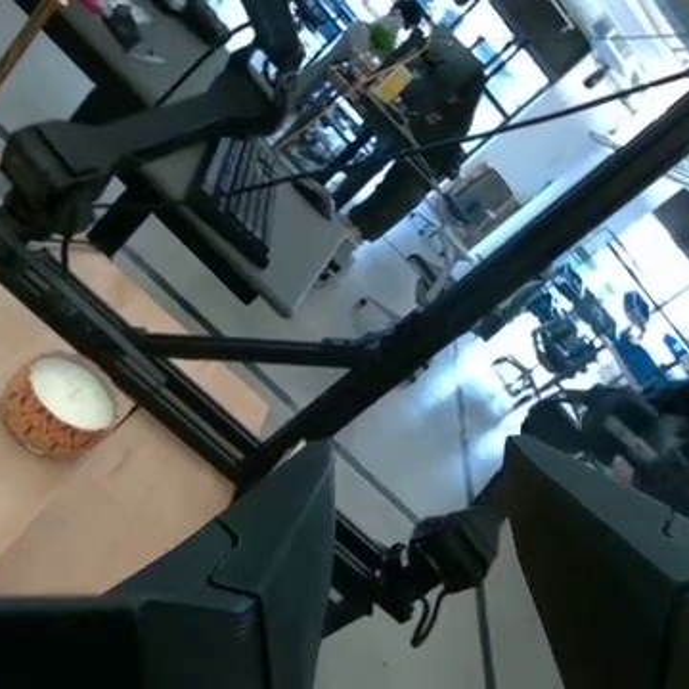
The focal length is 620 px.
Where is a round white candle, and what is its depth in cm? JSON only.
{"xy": [69, 389], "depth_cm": 37.1}
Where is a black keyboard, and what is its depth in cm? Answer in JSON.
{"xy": [240, 163], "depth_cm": 110.7}
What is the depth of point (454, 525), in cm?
74.5
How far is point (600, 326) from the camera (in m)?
4.699
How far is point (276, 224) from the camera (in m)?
1.137
